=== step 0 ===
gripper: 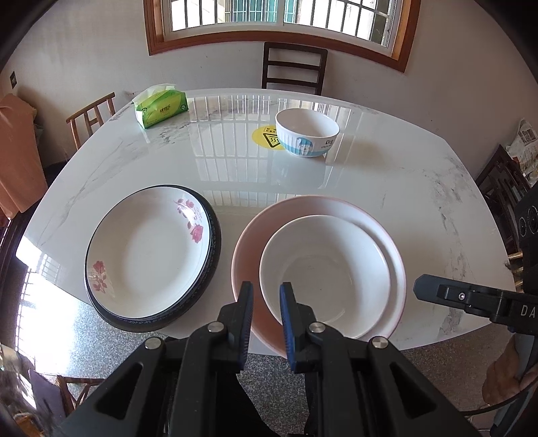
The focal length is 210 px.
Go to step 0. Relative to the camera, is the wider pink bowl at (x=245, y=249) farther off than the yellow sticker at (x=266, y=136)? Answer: no
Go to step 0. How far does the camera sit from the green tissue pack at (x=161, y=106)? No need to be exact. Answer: 0.39m
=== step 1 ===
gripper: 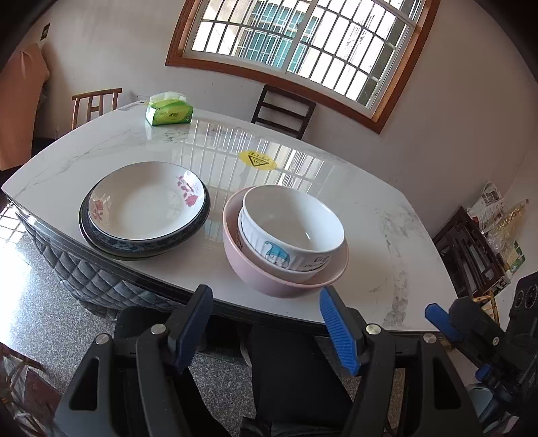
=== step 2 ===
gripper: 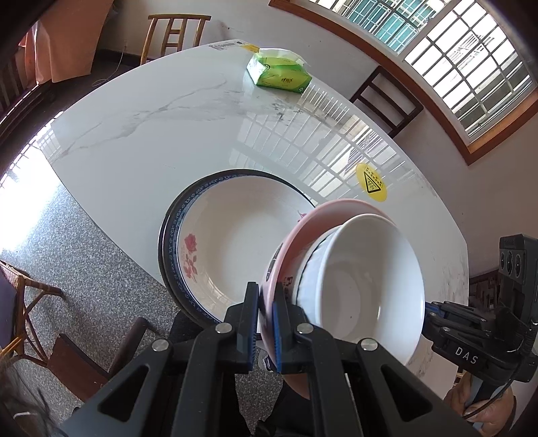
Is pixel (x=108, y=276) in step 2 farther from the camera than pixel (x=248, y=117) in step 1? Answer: no
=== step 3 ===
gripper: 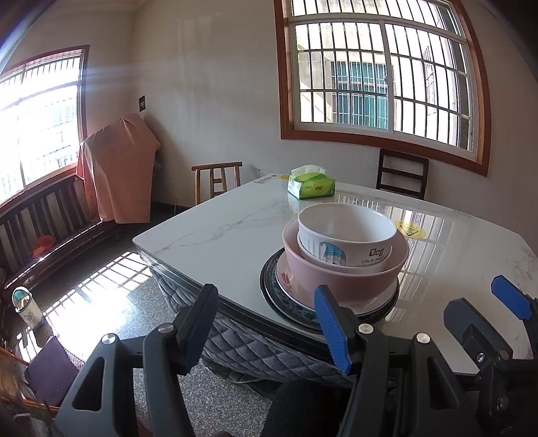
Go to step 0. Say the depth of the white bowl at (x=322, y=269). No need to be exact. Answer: 0.20m
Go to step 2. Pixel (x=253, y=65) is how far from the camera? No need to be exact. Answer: 0.36m
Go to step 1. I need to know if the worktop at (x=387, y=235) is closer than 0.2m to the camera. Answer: no
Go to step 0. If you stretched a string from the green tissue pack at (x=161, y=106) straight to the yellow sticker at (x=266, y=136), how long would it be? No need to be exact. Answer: 0.29m
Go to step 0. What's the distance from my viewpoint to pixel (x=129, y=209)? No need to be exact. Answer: 0.23m
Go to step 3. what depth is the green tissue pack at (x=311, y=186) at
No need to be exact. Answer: 0.60m
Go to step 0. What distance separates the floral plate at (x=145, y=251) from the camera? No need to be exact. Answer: 0.22m
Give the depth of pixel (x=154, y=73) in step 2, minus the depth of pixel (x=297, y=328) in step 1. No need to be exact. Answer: 0.05m
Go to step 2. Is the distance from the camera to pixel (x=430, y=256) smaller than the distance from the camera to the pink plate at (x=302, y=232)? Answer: no
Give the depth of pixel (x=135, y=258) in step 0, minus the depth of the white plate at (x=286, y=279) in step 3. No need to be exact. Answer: -0.05m
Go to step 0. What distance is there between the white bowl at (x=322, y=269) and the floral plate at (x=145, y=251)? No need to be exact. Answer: 0.21m
